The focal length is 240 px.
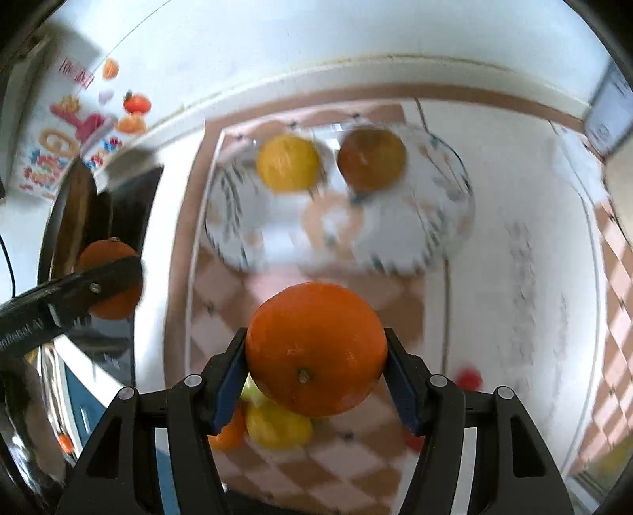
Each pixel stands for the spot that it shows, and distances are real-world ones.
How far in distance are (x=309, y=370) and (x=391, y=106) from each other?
12.51 inches

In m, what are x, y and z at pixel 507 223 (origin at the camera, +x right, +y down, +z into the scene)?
(0.203, -0.048, 0.195)

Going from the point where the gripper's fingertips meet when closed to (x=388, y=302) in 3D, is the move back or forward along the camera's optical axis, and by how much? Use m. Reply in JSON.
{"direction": "forward", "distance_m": 0.091}

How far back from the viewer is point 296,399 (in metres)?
0.085

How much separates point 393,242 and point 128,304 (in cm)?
22.2

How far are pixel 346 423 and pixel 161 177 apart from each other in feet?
1.554

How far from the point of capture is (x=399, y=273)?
22.1 centimetres

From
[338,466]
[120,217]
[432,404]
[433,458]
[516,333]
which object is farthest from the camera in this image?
[120,217]

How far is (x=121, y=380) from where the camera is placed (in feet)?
1.013

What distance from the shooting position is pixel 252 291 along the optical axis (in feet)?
0.859

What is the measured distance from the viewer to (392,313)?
0.712 feet

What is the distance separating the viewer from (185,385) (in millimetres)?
65

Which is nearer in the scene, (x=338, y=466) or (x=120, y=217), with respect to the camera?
(x=338, y=466)

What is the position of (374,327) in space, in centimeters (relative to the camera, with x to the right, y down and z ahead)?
(2.3, 2.2, 9.1)

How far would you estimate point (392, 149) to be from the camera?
0.187 m

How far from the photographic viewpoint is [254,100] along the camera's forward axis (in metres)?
0.304

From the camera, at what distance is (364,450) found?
19.6 cm

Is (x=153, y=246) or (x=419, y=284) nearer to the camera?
(x=419, y=284)

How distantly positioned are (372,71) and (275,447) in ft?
1.457

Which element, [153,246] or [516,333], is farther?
[153,246]

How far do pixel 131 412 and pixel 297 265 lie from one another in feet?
0.631

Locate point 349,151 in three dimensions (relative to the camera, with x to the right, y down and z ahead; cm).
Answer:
(2.9, -10.0, 19.0)

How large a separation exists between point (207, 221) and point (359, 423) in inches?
10.80

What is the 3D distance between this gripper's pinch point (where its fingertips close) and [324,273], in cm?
11.8

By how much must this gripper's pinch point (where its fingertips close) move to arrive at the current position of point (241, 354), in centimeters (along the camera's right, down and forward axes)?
(-3.0, -0.2, -3.8)

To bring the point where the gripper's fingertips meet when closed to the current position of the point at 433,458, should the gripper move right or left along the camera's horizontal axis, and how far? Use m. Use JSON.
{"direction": "right", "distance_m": 0.026}

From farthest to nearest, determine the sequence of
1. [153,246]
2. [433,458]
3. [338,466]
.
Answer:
[153,246]
[338,466]
[433,458]
